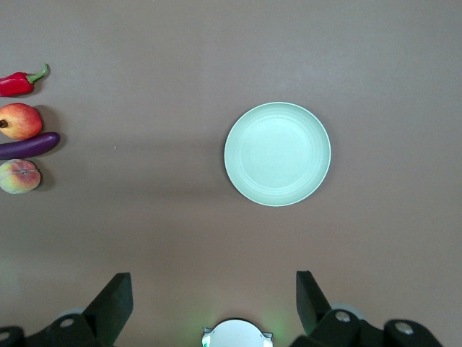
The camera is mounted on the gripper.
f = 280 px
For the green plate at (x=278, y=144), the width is 224 millimetres.
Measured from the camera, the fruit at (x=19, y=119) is 565 millimetres away.
